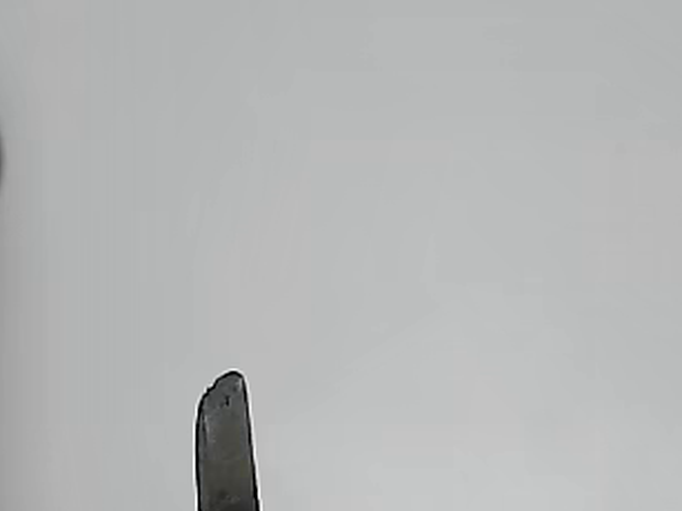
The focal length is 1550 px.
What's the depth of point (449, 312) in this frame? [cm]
26.2 centimetres
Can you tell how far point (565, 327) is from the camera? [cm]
25.8 centimetres
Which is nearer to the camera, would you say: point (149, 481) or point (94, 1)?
point (149, 481)
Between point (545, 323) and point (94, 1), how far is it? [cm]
11.1 centimetres
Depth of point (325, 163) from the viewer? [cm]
27.7 centimetres
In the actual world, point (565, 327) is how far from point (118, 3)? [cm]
11.0 centimetres
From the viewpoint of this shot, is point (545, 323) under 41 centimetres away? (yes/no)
yes
